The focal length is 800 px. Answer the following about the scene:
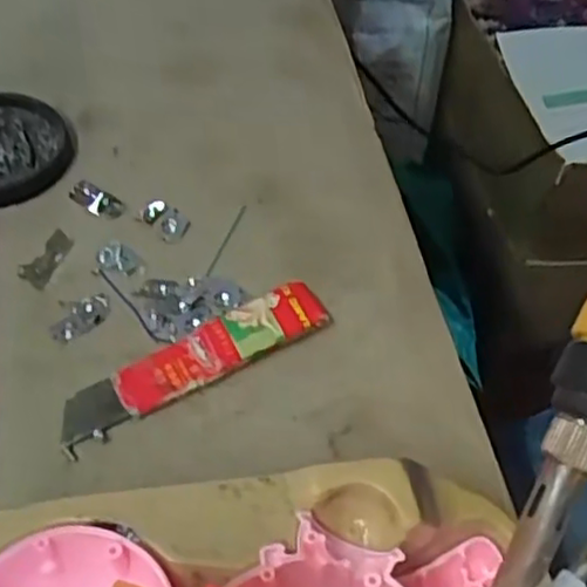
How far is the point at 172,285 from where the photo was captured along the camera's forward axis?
0.32 meters

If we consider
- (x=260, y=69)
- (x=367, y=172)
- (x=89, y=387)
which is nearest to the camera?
(x=89, y=387)

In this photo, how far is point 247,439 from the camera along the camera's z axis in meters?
0.28

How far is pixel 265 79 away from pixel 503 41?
490 mm

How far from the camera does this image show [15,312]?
31.3 centimetres

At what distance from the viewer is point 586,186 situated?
0.67 metres

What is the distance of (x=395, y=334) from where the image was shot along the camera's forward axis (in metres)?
0.31

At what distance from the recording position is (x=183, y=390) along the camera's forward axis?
291 mm

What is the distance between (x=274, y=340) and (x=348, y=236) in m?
0.07

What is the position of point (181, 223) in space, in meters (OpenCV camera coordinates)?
(-0.049, -0.030, 0.345)

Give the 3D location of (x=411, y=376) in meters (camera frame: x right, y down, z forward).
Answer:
(0.045, 0.032, 0.305)

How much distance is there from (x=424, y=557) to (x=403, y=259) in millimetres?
142

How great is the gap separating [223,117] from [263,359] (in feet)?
0.47

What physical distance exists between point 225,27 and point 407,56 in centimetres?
41.3

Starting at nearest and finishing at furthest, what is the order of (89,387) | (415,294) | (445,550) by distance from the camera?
(445,550) → (89,387) → (415,294)

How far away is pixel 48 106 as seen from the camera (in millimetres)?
375

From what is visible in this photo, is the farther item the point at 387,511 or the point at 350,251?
the point at 350,251

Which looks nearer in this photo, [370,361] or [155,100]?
[370,361]

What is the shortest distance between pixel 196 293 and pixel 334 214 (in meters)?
0.08

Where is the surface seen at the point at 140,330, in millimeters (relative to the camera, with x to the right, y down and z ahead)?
(-59, 14, 309)

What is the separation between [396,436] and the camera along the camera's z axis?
0.944 feet

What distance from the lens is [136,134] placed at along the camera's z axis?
37.5 cm

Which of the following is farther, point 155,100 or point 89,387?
point 155,100
